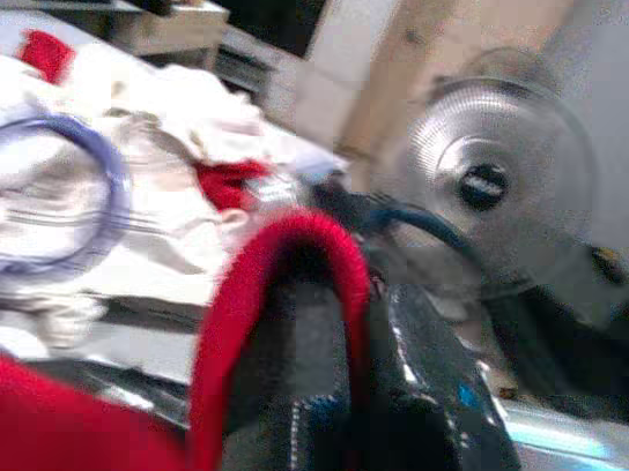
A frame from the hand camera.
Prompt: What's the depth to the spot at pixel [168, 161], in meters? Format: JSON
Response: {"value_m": 0.503}

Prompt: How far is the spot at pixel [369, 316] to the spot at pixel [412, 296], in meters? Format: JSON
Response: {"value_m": 0.009}

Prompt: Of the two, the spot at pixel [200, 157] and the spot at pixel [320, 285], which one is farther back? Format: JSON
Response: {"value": "spot at pixel [200, 157]"}

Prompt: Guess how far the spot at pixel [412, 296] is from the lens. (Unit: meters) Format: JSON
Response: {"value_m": 0.075}

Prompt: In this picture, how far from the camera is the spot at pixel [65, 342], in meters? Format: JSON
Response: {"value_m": 0.329}

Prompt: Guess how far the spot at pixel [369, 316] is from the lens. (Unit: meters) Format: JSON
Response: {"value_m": 0.071}

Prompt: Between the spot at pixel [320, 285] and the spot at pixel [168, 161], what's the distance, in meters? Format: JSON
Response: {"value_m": 0.466}

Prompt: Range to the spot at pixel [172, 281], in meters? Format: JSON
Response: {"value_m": 0.385}

